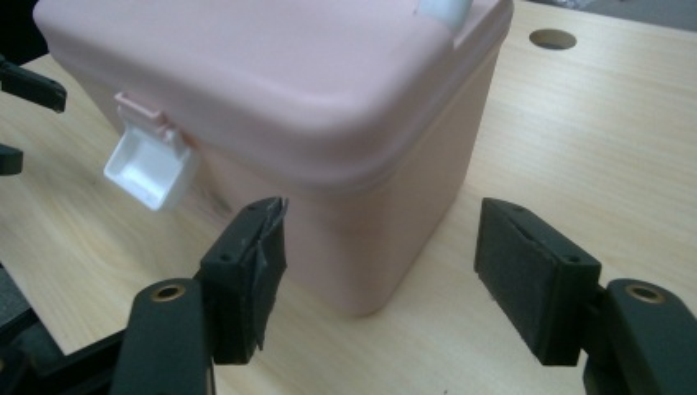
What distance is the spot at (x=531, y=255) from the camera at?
3.0 inches
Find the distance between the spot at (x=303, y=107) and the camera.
4.5 inches
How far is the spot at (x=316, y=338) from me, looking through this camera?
8.5 inches
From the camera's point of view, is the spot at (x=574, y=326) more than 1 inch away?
yes
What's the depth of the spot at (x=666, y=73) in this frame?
13.7 inches
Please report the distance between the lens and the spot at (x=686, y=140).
11.4 inches
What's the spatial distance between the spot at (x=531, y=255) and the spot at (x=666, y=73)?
16.1 inches
